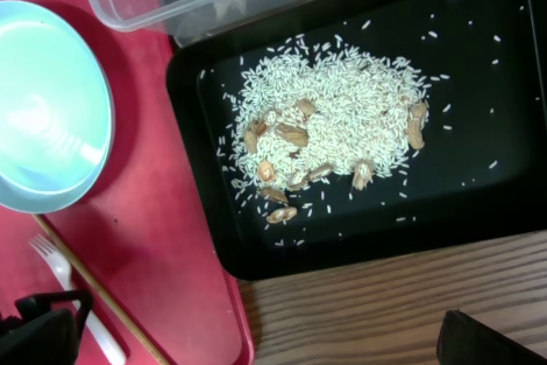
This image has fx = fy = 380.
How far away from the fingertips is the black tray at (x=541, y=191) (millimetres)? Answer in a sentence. Distance is 285 mm.
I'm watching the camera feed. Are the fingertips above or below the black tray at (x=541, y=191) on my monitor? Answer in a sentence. In the picture, the fingertips are below the black tray at (x=541, y=191).
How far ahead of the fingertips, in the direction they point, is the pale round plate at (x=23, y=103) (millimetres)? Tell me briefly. 279 mm along the approach axis.
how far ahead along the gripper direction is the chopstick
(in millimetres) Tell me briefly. Around 250 mm forward.
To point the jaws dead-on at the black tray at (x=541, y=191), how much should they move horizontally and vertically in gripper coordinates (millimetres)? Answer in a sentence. It's 212 mm right and 47 mm down.
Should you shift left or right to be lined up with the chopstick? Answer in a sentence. I'm going with left.
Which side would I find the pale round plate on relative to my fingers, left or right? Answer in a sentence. For the pale round plate, it's left.
